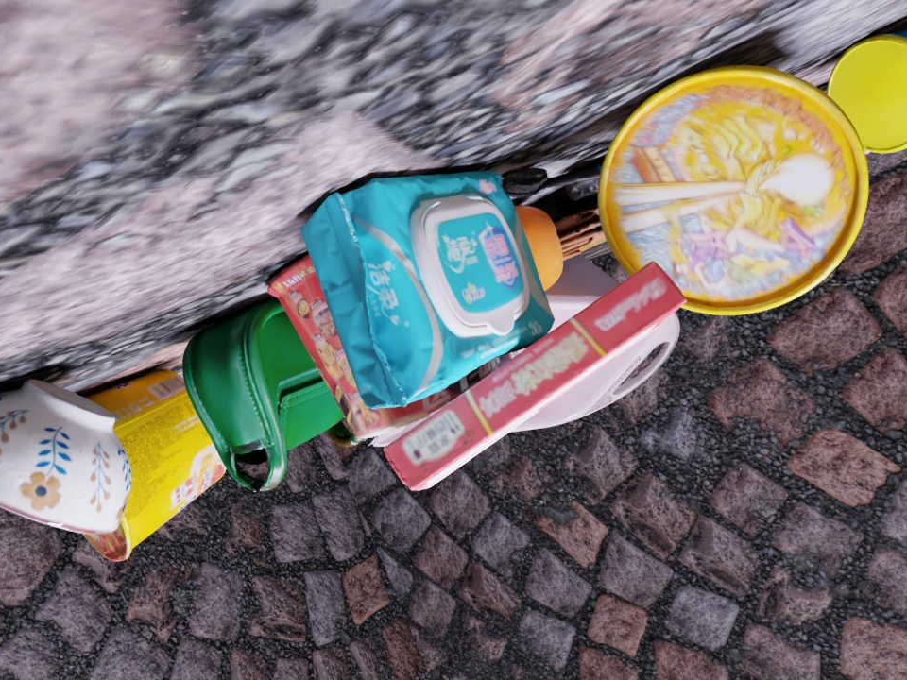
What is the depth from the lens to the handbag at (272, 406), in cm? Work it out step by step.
Opposite edges: (198, 333), (278, 485)
Physical size across the line of sight ~ 11.9 cm
Size in pixels = sqrt((278 - 198)**2 + (485 - 333)**2) = 172 px
Focal length ~ 870 px
Depth = focal length * physical size / size in pixels = 870 * 11.9 / 172 = 60.2 cm
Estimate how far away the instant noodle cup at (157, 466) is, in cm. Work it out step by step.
Opposite edges: (124, 382), (124, 560)
Physical size across the line of sight ~ 14.6 cm
Size in pixels = 560 - 382 = 178 px
Depth = focal length * physical size / size in pixels = 870 * 14.6 / 178 = 71.4 cm
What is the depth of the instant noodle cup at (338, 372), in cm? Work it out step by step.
Opposite edges: (271, 281), (428, 416)
Physical size across the line of sight ~ 12.4 cm
Size in pixels = sqrt((428 - 271)**2 + (416 - 281)**2) = 207 px
Depth = focal length * physical size / size in pixels = 870 * 12.4 / 207 = 52.1 cm
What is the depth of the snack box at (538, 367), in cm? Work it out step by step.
Opposite edges: (407, 487), (683, 294)
Physical size across the line of sight ~ 16.7 cm
Size in pixels = sqrt((683 - 407)**2 + (487 - 294)**2) = 337 px
Depth = focal length * physical size / size in pixels = 870 * 16.7 / 337 = 43.1 cm
